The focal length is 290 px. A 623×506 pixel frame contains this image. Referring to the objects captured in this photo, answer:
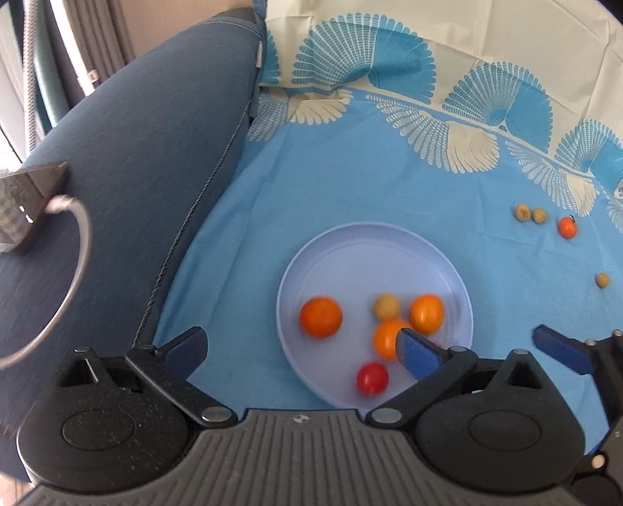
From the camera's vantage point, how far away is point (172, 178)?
0.251m

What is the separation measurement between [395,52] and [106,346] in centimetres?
55.4

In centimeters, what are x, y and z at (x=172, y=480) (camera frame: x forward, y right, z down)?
(3.7, -2.4, 4.0)

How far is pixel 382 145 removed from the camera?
38.8cm

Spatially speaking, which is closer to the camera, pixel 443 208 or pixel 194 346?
pixel 194 346

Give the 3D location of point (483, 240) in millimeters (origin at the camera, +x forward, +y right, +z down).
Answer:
(328, 236, -26)

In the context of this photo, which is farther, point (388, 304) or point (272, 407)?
point (388, 304)

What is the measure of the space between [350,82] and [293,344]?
16.76 inches

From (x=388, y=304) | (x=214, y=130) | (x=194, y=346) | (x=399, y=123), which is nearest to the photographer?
(x=194, y=346)

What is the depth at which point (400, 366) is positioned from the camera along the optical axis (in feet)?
0.803

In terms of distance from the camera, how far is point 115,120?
204 millimetres

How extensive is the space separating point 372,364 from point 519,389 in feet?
0.587

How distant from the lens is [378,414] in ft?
0.199

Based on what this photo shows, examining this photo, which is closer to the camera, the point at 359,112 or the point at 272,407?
the point at 272,407

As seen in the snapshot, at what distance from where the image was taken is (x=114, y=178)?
7.42 inches

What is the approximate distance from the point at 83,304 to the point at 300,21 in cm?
48.0

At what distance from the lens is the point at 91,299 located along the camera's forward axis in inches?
6.38

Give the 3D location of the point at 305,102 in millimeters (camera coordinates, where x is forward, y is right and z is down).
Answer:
(432, 2, -262)

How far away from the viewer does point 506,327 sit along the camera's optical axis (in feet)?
0.878

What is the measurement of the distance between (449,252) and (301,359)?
21.7cm

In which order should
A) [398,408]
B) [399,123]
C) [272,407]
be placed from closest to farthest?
[398,408] → [272,407] → [399,123]

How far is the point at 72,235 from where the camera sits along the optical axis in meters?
0.147

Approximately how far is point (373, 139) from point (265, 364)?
1.103ft
